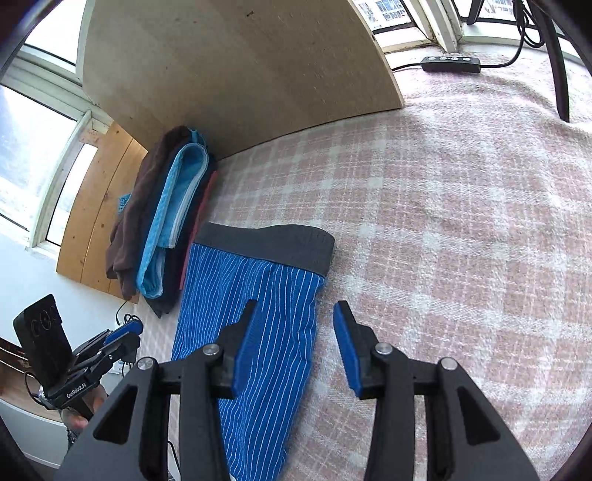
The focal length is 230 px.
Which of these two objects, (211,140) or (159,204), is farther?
(211,140)

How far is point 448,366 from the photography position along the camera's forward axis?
6.1 centimetres

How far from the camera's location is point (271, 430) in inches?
5.18

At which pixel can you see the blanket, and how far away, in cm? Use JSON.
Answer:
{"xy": [462, 241], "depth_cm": 11.5}

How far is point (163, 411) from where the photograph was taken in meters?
0.054

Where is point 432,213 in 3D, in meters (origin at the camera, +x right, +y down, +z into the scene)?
(0.090, -0.022, 0.132)

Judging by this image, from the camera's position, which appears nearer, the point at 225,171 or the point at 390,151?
the point at 390,151

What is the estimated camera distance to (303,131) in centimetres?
25.0

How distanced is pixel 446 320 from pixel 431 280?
1.07 inches

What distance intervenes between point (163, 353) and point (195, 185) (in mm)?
280

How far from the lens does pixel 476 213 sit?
112 millimetres

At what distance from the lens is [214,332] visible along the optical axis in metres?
0.215

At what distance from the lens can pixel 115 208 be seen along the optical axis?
1.447 ft

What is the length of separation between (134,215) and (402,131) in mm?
345

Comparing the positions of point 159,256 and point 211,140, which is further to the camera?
point 211,140

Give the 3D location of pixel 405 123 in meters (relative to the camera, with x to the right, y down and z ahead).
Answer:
(0.096, -0.109, 0.164)

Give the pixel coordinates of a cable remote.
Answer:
(451, 63)

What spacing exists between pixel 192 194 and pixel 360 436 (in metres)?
0.334

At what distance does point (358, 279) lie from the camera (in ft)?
0.504
